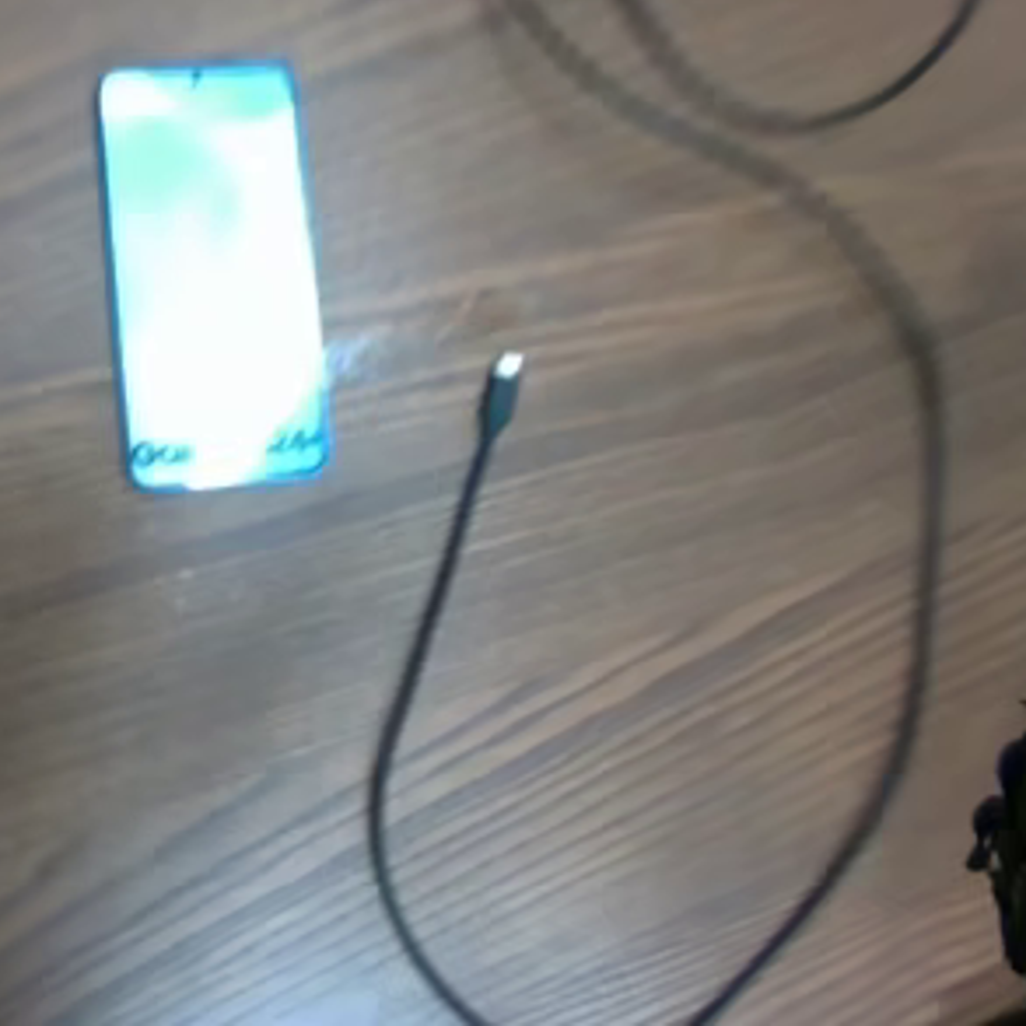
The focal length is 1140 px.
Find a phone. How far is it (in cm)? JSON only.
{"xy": [211, 250], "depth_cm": 42.6}
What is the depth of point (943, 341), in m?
0.495
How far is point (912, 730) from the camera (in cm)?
48.3
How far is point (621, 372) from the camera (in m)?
0.465
